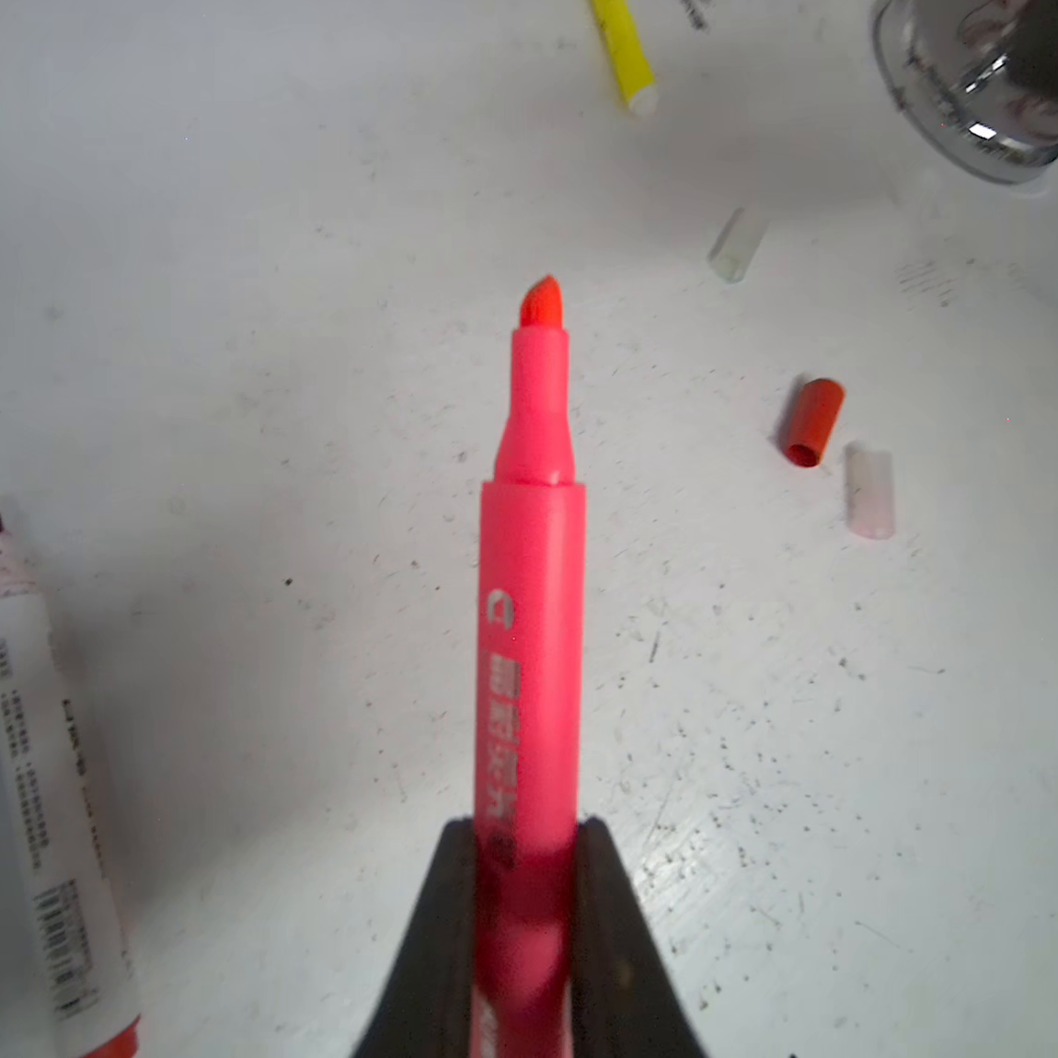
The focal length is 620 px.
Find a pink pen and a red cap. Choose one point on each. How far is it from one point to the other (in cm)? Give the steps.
Pink pen: pixel (534, 500), depth ≈ 7.9 cm
Red cap: pixel (822, 396), depth ≈ 27.7 cm
Gap in the image plane ≈ 13.9 cm
Depth gap = 27.7 - 7.9 = 19.8 cm
Distance = √(gap in the image plane² + depth gap²) = √(13.9² + 19.8²) = 24.2 cm
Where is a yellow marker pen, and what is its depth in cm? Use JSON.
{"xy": [631, 66], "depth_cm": 30.2}
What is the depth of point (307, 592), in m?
0.194
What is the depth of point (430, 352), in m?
0.233
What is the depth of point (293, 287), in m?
0.223
